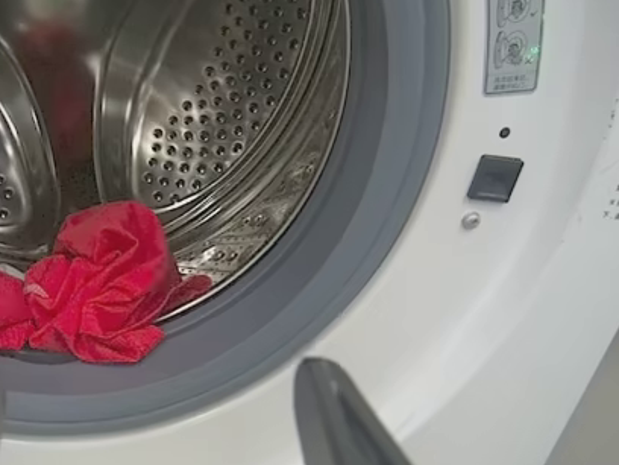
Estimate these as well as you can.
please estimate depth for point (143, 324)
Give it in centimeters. 39.7
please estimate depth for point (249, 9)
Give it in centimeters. 59.2
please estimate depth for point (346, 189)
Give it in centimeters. 36.0
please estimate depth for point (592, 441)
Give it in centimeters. 99.7
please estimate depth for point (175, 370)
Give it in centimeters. 37.1
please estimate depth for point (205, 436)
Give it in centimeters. 38.8
